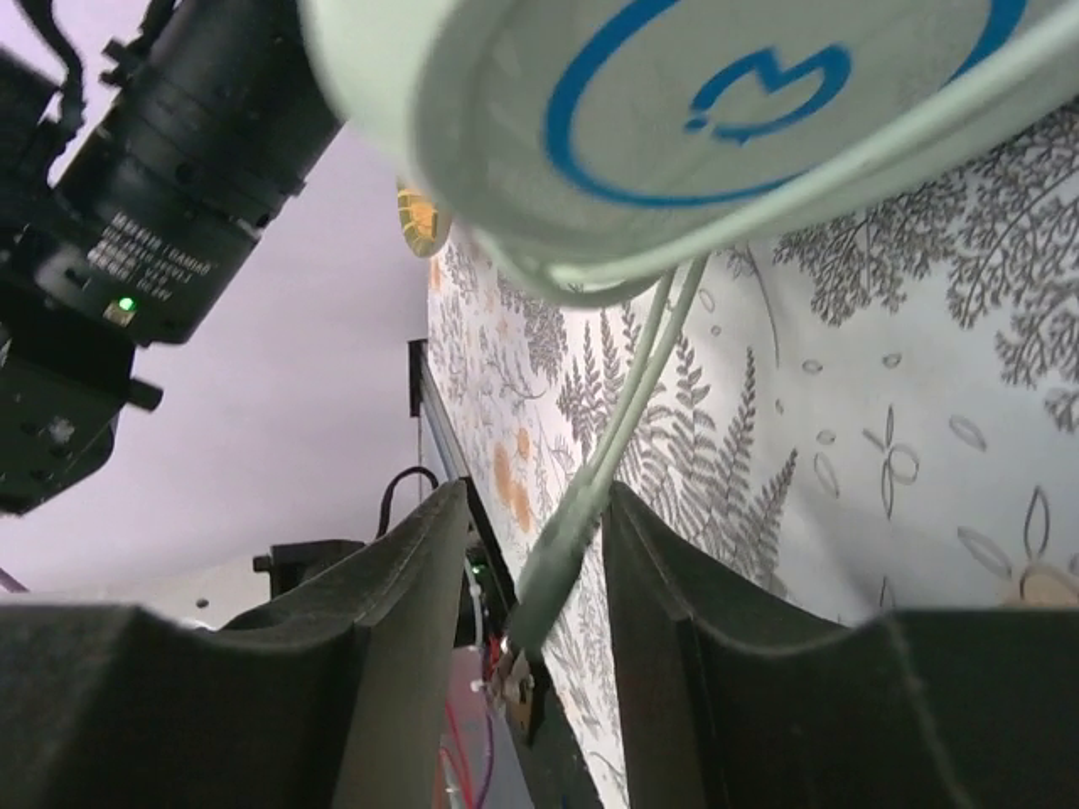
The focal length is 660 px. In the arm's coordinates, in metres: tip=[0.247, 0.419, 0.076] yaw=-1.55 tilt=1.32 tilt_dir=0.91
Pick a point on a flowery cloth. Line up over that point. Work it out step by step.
Flowery cloth: at (860, 428)
Spot straight below the gripper: (754, 473)
Error right in the picture: about 0.032 m
Error up in the picture: about 0.018 m
Picture right, in the arm's axes = (cos(yaw), sin(yaw)) = (cos(-1.55), sin(-1.55)) = (0.021, -1.000)
Picture up, in the arm's axes = (-sin(yaw), cos(yaw)) = (1.000, 0.021)
Move = error right * picture right + error up * picture up = 0.032 * (0.021, -1.000) + 0.018 * (1.000, 0.021) = (0.019, -0.032) m
Goal = tip + move = (0.247, 0.419) + (0.019, -0.032) = (0.266, 0.387) m
Distance to move = sqrt(0.019^2 + (-0.032)^2) = 0.037 m
Lined up already (within 0.02 m)? 0.037 >= 0.02, so no
